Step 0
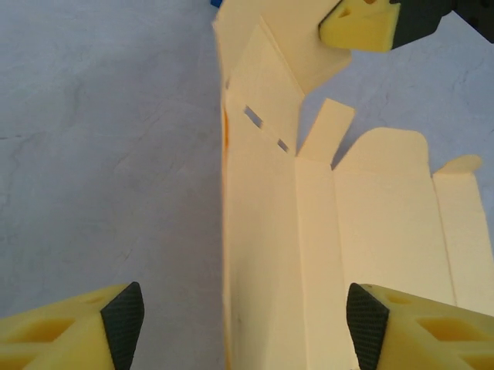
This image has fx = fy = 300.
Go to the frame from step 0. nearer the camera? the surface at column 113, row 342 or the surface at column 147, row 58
The surface at column 113, row 342
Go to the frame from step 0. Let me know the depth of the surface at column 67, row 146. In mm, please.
208 mm
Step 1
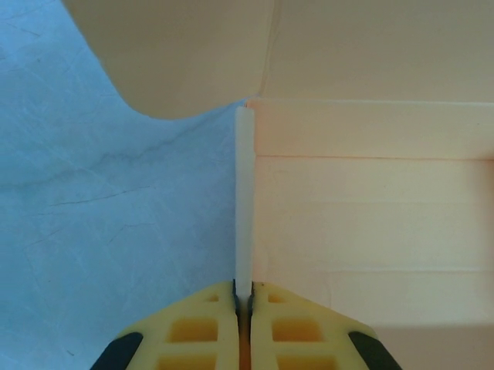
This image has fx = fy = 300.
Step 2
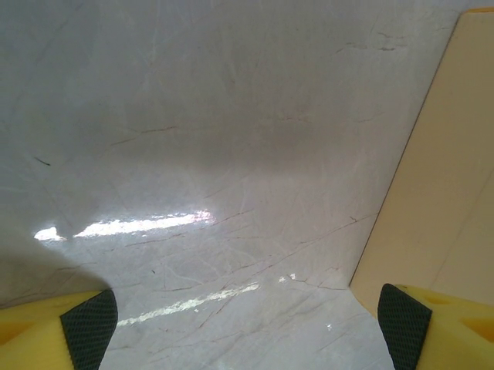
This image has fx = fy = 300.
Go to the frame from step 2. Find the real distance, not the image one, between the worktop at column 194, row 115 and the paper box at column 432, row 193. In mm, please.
119 mm
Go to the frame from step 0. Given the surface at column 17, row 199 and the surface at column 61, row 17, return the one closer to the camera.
The surface at column 17, row 199
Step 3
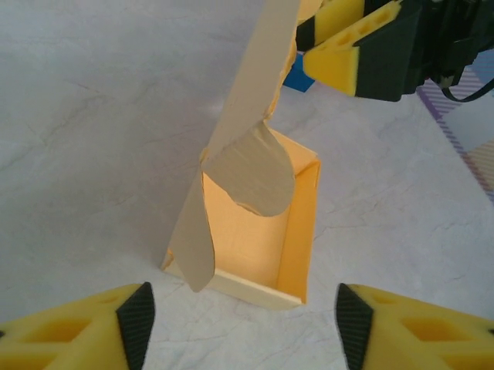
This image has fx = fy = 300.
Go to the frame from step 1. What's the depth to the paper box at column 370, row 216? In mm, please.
127 mm
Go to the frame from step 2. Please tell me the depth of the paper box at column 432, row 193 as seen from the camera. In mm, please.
139 mm
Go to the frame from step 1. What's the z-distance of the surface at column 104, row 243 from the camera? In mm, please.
126 mm
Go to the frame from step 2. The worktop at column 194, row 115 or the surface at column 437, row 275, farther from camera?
The surface at column 437, row 275
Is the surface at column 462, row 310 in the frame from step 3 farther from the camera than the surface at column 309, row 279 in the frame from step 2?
Yes
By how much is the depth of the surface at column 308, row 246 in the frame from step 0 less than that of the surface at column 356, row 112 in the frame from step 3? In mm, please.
240 mm
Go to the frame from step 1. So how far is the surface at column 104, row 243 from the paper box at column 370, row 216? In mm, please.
112 mm
